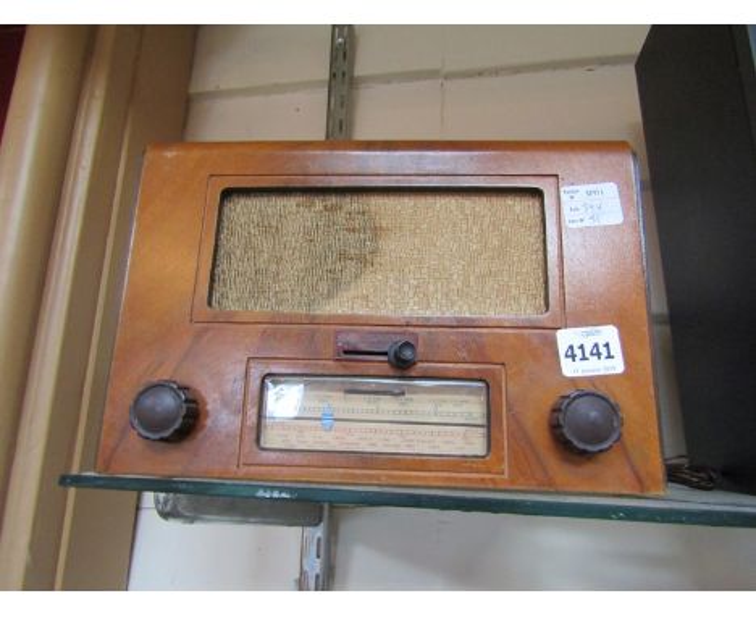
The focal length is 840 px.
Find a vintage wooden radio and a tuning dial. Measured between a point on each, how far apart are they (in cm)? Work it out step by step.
Vintage wooden radio: at (388, 317), depth ~ 69.6 cm
Tuning dial: at (587, 422), depth ~ 64.2 cm
Gap in the image plane ~ 17.0 cm
Depth gap = 69.6 - 64.2 = 5.4 cm
Straight-line distance = sqrt(gap in the image plane**2 + depth gap**2) = sqrt(17.0**2 + 5.4**2) = 17.8 cm
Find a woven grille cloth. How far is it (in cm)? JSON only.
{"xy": [382, 254], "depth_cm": 72.4}
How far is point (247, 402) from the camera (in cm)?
68.9
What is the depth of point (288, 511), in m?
0.878
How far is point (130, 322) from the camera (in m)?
0.715
